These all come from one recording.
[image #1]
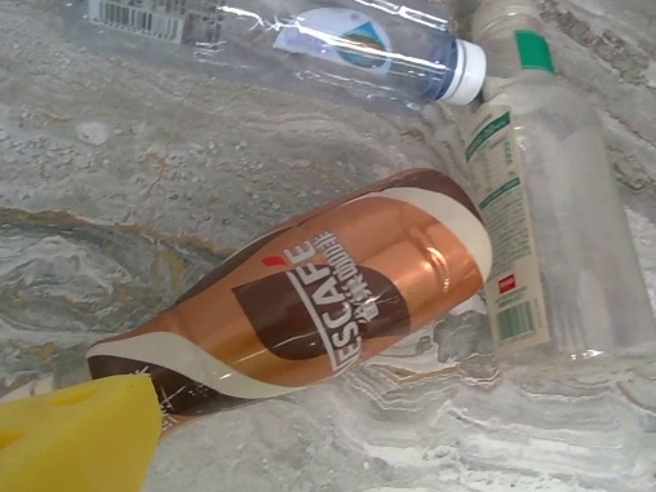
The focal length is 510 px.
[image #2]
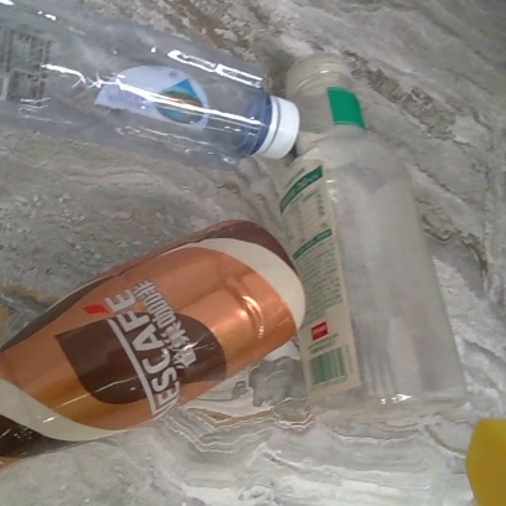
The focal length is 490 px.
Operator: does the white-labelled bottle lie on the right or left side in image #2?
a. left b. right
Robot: b
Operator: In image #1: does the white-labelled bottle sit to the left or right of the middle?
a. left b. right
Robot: b
